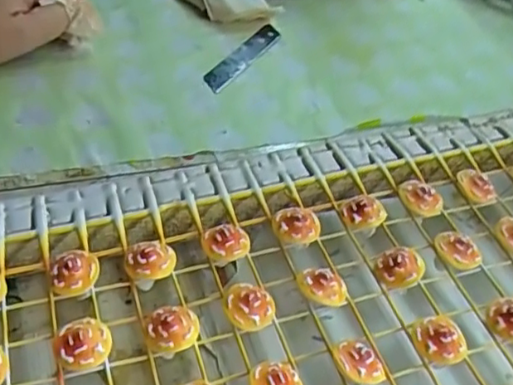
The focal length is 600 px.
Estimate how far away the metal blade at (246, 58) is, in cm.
43.2
